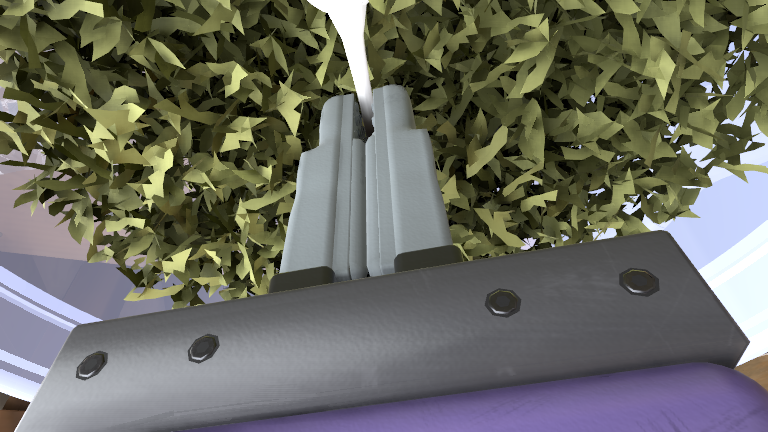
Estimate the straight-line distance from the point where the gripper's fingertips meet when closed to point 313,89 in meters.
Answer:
0.04

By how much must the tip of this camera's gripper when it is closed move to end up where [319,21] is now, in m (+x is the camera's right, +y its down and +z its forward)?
(-0.019, -0.039, 0.008)

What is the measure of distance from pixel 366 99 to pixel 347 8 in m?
0.03

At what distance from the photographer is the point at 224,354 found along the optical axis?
0.07 metres

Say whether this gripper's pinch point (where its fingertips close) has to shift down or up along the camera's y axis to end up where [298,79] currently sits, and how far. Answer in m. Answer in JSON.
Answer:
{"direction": "up", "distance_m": 0.023}

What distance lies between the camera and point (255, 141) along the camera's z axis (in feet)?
0.67

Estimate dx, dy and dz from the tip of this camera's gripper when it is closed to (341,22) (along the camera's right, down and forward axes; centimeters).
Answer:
(-0.9, -2.9, -1.4)

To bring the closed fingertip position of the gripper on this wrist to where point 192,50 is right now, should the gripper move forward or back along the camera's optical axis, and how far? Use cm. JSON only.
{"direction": "forward", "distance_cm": 2.2}

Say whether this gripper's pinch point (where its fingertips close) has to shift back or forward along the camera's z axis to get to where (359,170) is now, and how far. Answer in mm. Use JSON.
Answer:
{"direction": "back", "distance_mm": 40}

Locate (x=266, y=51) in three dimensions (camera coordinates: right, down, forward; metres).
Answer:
(-0.042, -0.059, 0.162)

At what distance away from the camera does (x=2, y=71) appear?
0.15 metres

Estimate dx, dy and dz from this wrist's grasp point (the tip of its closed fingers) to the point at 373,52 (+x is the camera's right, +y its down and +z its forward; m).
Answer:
(0.000, -0.026, 0.002)

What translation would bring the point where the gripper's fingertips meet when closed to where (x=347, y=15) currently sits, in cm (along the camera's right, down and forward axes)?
(-0.7, -3.1, -1.5)

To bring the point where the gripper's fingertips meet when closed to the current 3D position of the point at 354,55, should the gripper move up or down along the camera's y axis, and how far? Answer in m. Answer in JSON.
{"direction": "up", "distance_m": 0.020}

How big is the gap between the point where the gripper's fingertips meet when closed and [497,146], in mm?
44

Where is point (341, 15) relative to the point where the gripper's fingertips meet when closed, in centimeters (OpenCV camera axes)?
(-0.9, -3.1, -1.5)

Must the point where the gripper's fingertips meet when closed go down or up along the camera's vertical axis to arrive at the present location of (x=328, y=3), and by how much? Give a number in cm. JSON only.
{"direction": "up", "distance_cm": 3.5}

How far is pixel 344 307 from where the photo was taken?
6.7 cm
